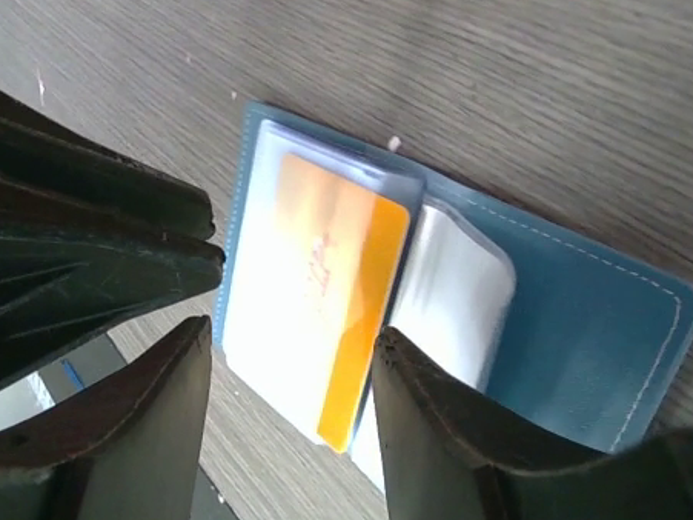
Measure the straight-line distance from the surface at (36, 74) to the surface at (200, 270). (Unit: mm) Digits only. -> 282
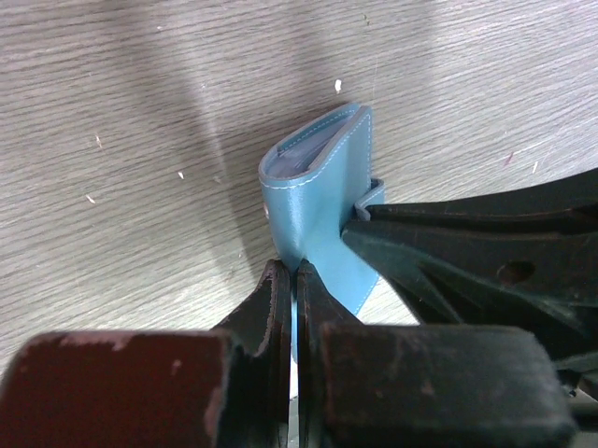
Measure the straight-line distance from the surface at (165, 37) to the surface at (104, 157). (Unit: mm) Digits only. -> 49
